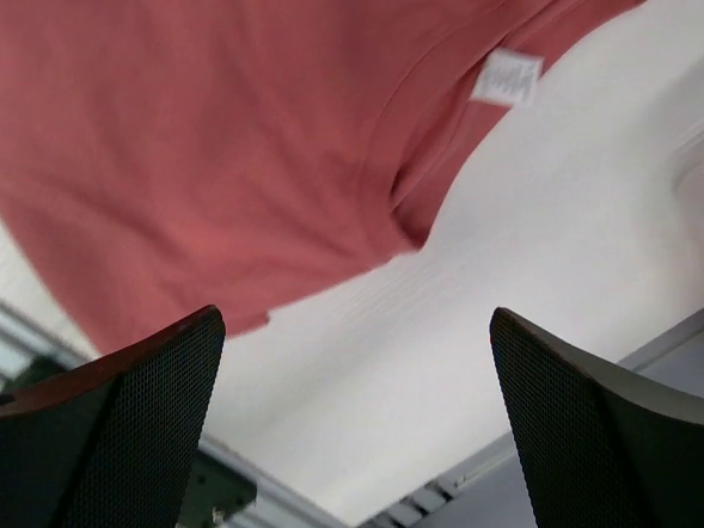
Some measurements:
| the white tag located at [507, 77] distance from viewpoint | 0.247 m |
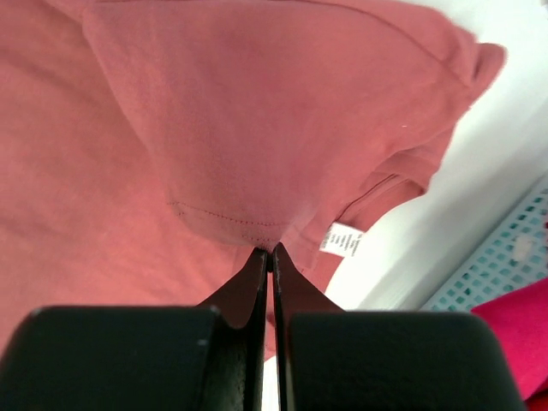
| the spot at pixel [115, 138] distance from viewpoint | 0.205 m |
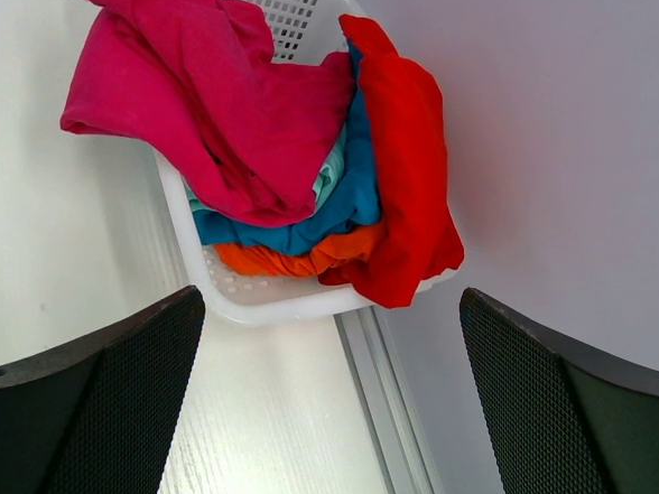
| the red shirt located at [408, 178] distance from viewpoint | 0.310 m |
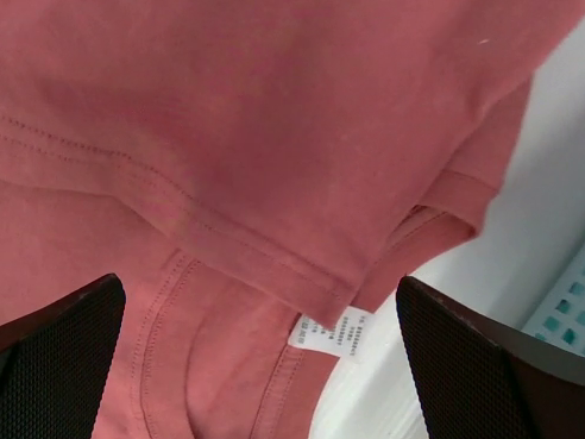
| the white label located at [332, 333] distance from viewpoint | 0.218 m |
